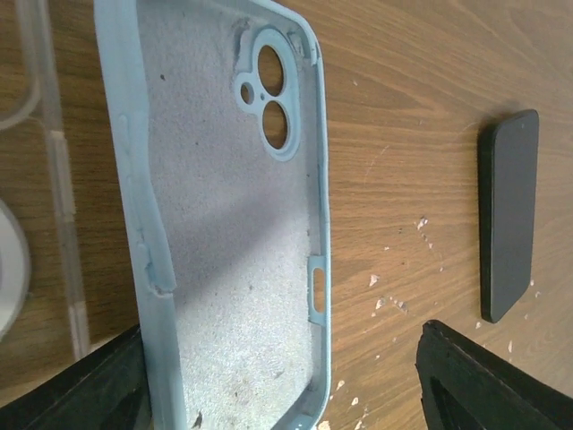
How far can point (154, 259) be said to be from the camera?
0.079 m

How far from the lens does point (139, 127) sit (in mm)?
76

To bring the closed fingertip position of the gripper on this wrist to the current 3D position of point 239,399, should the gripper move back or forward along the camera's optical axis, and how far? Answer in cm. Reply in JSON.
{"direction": "forward", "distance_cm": 2.5}

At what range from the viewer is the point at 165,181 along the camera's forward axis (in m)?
0.096

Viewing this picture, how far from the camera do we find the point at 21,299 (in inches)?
3.37

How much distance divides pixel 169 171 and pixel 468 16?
0.193 m

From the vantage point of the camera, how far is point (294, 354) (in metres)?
0.139

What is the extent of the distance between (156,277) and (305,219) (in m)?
0.068

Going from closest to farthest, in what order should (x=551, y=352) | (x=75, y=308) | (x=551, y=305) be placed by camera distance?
(x=75, y=308) < (x=551, y=305) < (x=551, y=352)

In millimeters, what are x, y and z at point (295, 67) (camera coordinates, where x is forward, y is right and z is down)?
(122, 3, -53)

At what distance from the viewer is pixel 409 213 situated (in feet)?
0.602

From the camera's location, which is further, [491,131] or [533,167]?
[533,167]

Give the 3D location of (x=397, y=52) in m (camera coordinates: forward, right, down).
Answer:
(0.160, 0.051, -0.077)

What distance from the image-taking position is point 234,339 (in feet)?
0.383

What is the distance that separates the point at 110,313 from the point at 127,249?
19 millimetres

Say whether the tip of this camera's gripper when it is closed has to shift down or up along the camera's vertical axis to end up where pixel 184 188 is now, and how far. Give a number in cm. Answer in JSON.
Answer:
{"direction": "up", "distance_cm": 4.3}

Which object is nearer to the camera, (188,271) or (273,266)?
(188,271)

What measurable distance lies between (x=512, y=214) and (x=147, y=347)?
0.830 feet

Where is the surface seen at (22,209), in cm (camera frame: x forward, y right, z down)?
(8.4, -6.3, -0.2)

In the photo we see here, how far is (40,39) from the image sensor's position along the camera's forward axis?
82mm

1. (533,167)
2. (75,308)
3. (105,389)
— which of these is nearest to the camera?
(105,389)

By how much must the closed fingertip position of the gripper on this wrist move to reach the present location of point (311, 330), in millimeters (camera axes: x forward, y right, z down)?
(49, 10, 12)

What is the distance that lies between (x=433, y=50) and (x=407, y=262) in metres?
0.110

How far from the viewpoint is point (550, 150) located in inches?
11.83

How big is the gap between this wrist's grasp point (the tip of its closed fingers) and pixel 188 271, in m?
0.035

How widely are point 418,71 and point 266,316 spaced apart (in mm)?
138

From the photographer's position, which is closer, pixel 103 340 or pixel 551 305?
pixel 103 340
